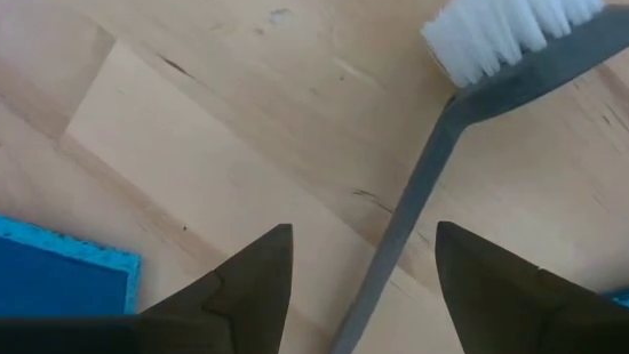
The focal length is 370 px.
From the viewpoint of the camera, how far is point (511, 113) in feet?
0.374

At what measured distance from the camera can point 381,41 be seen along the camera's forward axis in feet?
0.368

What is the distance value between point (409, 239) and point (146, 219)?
0.099 metres

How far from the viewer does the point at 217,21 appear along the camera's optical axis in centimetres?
11.7

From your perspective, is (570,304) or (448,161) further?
(448,161)

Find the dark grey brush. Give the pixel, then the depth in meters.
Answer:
(472,115), 0.091 meters

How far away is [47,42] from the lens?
0.414 feet

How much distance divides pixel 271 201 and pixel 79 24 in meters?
0.085

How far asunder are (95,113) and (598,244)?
0.595ft

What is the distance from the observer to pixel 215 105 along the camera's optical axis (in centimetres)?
12.6

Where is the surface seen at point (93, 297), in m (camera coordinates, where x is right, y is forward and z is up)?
(-0.084, 0.145, -0.046)

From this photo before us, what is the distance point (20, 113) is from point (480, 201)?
16.5 centimetres

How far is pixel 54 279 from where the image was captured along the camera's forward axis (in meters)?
0.145

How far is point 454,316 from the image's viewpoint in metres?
0.092

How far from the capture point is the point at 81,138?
5.36 inches

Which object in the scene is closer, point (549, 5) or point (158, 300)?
point (549, 5)

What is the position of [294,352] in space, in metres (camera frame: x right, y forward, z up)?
(-0.008, 0.156, -0.073)

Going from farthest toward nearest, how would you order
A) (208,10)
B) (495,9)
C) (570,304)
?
(208,10)
(495,9)
(570,304)
